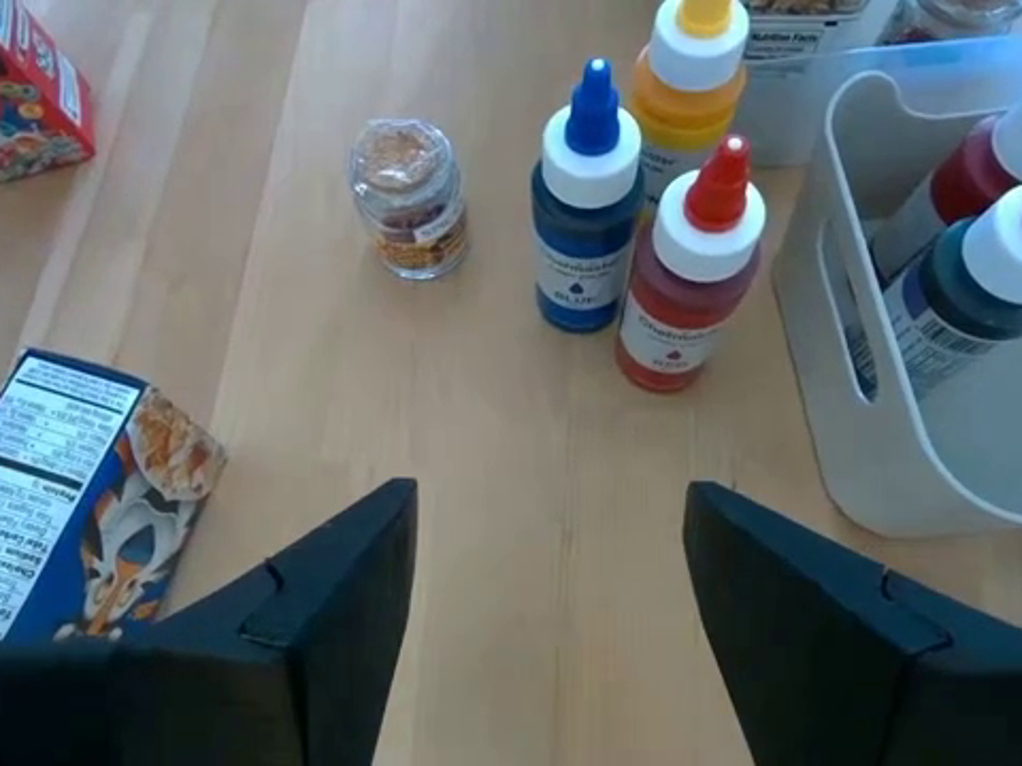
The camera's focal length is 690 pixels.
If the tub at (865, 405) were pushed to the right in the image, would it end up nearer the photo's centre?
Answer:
no
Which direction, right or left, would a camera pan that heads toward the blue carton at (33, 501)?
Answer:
left
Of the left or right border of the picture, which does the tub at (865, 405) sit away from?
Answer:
left
